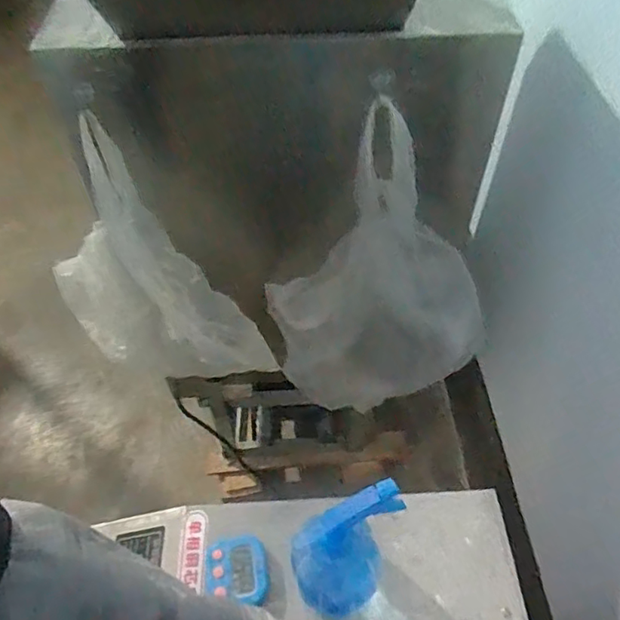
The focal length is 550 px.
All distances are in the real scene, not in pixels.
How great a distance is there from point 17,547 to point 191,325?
21.33 inches

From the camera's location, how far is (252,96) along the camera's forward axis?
756mm

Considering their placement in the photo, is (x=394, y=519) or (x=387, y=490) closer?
(x=387, y=490)

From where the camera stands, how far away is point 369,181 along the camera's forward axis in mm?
785

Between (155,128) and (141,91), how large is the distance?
0.07 meters

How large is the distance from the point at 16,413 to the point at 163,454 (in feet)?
1.69

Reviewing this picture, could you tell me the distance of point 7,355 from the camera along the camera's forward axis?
186.1cm

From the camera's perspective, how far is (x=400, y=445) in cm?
145.0

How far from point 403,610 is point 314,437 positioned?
0.90 m

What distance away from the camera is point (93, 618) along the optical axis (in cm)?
31.8

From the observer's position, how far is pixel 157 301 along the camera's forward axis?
82.4 cm

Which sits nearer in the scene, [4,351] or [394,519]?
[394,519]

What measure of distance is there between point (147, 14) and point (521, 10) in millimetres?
596

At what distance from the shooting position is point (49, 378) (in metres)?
1.81

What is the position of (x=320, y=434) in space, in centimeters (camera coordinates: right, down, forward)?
(2.7, 32.5, 145.2)

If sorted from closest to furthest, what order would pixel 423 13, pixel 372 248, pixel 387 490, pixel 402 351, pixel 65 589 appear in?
pixel 65 589 < pixel 387 490 < pixel 423 13 < pixel 372 248 < pixel 402 351

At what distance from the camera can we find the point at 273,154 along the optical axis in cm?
86.5

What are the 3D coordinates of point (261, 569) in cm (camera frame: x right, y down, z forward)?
(-5.1, 27.2, 58.2)

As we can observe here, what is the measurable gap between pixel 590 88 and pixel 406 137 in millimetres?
523

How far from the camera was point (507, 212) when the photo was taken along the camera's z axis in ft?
4.33

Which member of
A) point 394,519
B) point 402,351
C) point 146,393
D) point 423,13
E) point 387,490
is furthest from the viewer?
point 146,393

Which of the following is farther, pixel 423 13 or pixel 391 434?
pixel 391 434

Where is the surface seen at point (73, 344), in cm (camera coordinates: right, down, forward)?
(-79.6, 11.6, 187.1)
